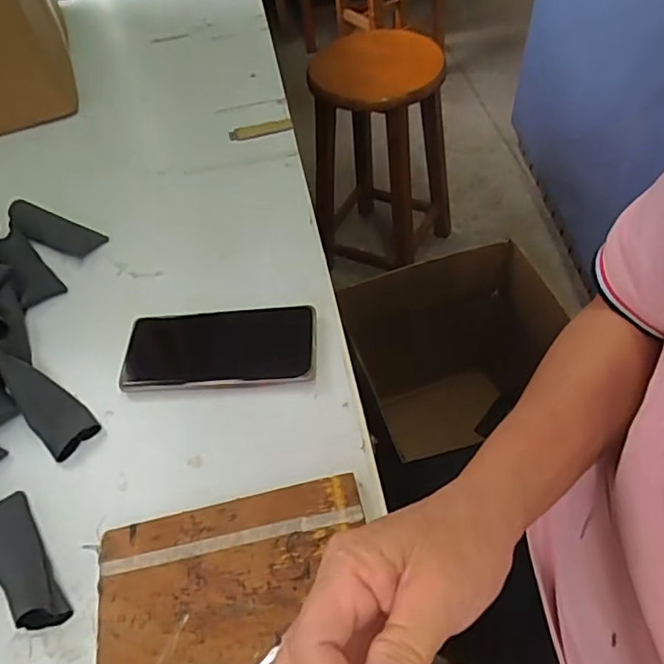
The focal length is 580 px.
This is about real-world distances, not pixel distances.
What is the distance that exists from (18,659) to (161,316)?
271mm

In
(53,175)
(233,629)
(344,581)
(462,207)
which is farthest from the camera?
(462,207)

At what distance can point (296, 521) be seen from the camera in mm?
396

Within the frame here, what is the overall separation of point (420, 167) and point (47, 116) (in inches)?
46.84

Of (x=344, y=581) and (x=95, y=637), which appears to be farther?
(x=95, y=637)

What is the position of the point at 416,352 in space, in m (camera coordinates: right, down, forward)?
(0.177, 0.043, 1.206)

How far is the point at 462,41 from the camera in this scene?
7.002ft

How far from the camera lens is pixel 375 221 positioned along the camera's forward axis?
171.0cm

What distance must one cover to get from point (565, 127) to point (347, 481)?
62.41 inches

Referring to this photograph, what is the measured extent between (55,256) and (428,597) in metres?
0.525

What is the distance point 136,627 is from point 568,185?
5.447ft

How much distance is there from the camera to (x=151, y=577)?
15.06 inches

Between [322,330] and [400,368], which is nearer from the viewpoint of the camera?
[322,330]

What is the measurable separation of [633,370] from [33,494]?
42.0 centimetres

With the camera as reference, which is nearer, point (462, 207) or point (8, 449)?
point (8, 449)

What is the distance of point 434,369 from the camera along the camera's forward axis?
123.9cm

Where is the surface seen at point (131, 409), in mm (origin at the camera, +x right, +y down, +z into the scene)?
(-165, 64, 480)

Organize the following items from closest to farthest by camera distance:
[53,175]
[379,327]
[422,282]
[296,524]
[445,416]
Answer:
[296,524]
[53,175]
[422,282]
[379,327]
[445,416]

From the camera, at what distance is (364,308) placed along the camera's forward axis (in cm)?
107.5

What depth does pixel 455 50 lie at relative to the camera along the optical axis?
2108 mm

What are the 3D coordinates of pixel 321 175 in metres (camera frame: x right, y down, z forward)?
(-0.025, -0.378, 1.389)

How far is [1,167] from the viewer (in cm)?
74.8

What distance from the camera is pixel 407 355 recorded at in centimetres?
120.7
